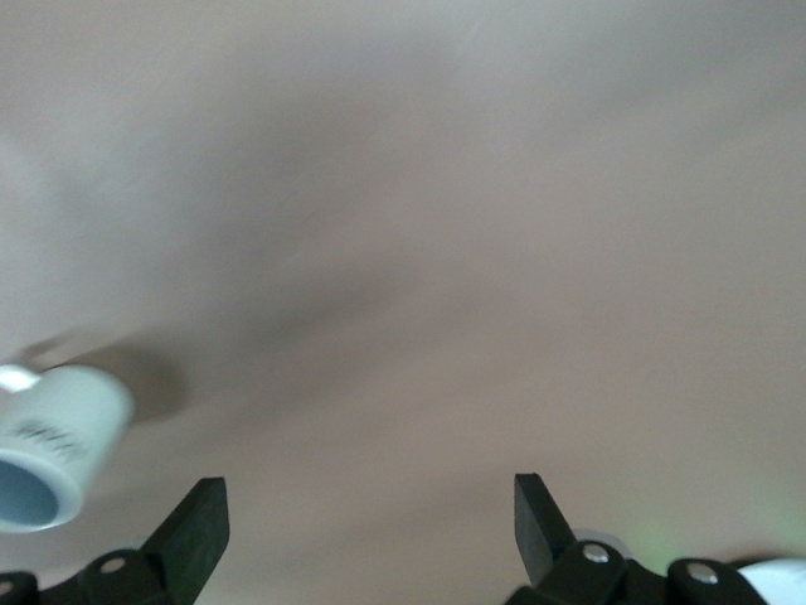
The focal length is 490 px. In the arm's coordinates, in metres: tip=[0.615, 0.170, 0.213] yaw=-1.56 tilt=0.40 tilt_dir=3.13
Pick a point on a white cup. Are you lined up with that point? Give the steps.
White cup: pixel (63, 425)
Spot straight below the gripper: (390, 240)
Offset right in the image ≈ -0.248 m
Offset up in the image ≈ -0.123 m
Image right, in the arm's axes = (cos(yaw), sin(yaw)) = (cos(-1.56), sin(-1.56)) = (0.011, -1.000)
Image up, in the arm's axes = (-sin(yaw), cos(yaw)) = (1.000, 0.011)
Move = offset right × image right + offset up × image up = -0.248 × (0.011, -1.000) + (-0.123) × (1.000, 0.011) = (-0.126, 0.247) m
Target = tip + move = (0.615, 0.170) + (-0.126, 0.247) = (0.489, 0.417) m
Length of the move = √((-0.126)² + 0.247²) = 0.277 m
Lined up (within 0.02 m)? 0.277 ≥ 0.02, so no
